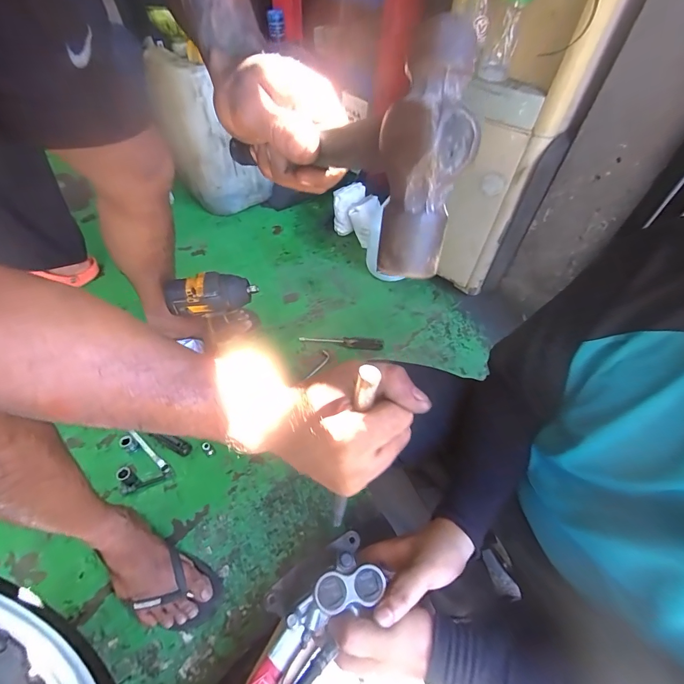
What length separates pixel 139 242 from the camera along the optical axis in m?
0.662

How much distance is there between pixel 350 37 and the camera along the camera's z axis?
1.378 meters

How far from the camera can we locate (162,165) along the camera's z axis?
1.934 ft

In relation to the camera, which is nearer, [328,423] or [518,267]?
[328,423]

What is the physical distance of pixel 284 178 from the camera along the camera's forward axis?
26.2 cm

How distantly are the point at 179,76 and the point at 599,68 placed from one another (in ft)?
3.398

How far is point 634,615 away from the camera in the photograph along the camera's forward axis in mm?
350

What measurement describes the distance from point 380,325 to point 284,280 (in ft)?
1.116

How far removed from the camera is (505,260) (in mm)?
1032

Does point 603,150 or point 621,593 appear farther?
point 603,150

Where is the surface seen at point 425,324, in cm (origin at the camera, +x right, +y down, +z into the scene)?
(24.3, -5.1, 104.9)

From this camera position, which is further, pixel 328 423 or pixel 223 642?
pixel 223 642

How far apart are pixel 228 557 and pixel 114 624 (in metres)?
0.197

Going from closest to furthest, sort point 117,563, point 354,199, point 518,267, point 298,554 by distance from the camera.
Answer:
point 117,563 < point 298,554 < point 518,267 < point 354,199

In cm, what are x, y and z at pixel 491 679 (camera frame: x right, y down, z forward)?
(13.1, 29.7, 31.7)

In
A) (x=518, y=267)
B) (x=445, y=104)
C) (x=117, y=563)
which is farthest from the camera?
(x=518, y=267)

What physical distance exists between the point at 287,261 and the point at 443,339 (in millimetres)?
572

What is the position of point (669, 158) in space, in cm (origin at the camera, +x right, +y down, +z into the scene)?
(60.7, -33.9, 66.8)

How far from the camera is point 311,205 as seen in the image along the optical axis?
147.7cm

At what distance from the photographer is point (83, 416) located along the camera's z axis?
0.762 feet

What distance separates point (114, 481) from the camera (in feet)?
2.464

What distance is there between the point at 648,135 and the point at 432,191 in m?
0.820

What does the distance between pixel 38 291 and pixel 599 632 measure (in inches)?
24.62
